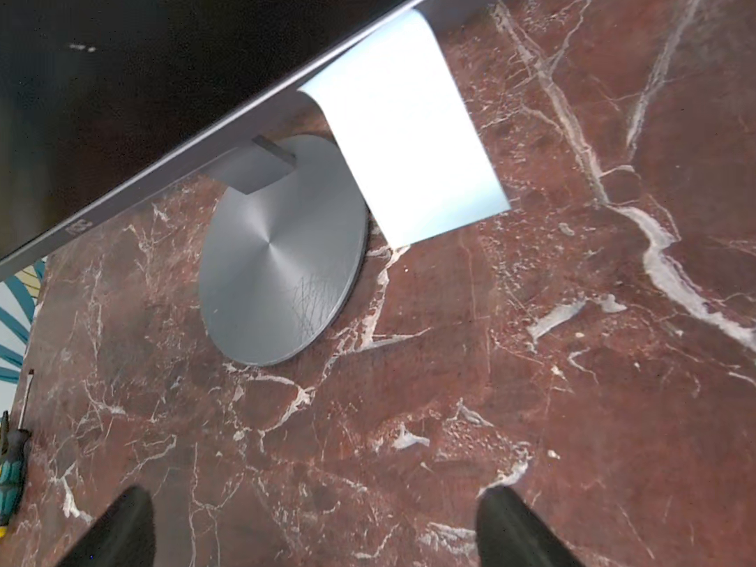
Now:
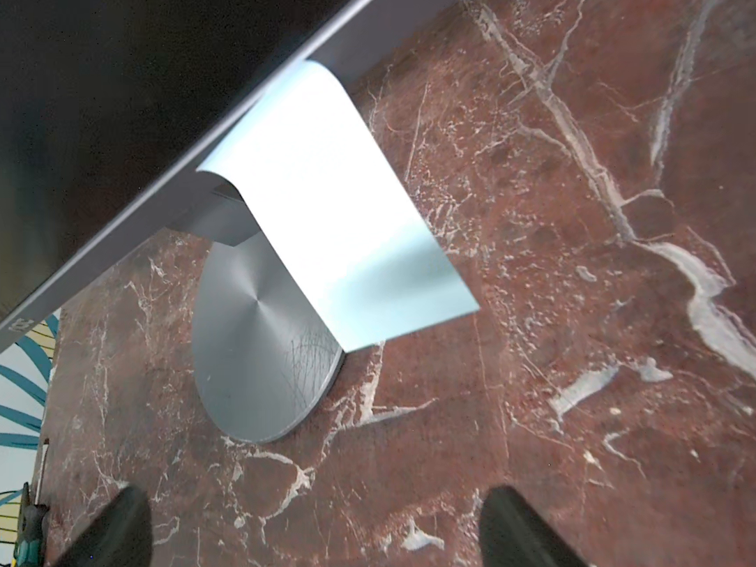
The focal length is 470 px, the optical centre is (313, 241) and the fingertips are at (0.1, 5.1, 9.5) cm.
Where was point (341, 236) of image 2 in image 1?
[414, 159]
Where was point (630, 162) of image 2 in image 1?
[610, 143]
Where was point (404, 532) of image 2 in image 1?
[394, 435]
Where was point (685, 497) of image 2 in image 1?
[626, 397]
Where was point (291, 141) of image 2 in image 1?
[383, 74]
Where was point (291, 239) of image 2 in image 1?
[365, 155]
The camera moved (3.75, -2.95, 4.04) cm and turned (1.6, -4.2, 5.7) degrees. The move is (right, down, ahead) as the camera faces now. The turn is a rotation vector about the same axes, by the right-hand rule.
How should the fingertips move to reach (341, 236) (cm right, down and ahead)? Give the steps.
Same point in image 1: (414, 159)
Lens distortion: small
Without the rotation = (414, 159) rotated by (-1.6, 4.2, -5.7) degrees = (442, 160)
Parallax in x = 442 - 341 = 101 px
Pixels from centre = 442 - 313 = 129 px
Depth = (focal length · move right - pixels from centre · move ahead) / parallax = (470 · 3.75 - 129 · 4.04) / 101 = (1762.5 - 521.16) / 101 = 1241.34 / 101 = 12.3 cm
Right of the camera = (x - centre x) · depth / focal length = (341 - 313) · 12.3 / 470 = 0.7 cm
Down from the camera = (y - centre y) · depth / focal length = (236 - 241) · 12.3 / 470 = -0.1 cm
From the fingertips = (right, down, depth) - fingertips = (0.7, -0.1, 12.3) - (0.1, 5.1, 9.5) = (0.6, -5.2, 2.8) cm
Between the fingers? no
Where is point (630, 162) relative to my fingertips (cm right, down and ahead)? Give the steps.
Same point in image 1: (610, 143)
Lens distortion: small
Without the rotation = (610, 143) rotated by (-1.6, 4.2, -5.7) degrees = (647, 120)
Parallax in y = 120 - 162 = -42 px
Pixels from centre = 120 - 241 = -121 px
Depth = (focal length · move down - pixels from centre · move ahead) / parallax = (470 · (-2.95) - (-121) · 4.04) / (-42) = (-1386.5 - (-488.84)) / (-42) = -897.66 / (-42) = 21.4 cm
Right of the camera ≈ 14.4 cm
Down from the camera ≈ -3.3 cm
From the fingertips = (right, down, depth) - fingertips = (14.4, -3.3, 21.4) - (0.1, 5.1, 9.5) = (14.3, -8.4, 11.9) cm
Between the fingers? no
